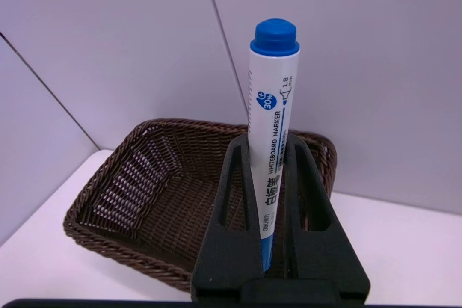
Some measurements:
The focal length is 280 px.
Input: open gripper how much for the blue cap?
Output: 0.5 inches
Input: How far from the camera would you say the blue cap is?
Output: 3.5 inches
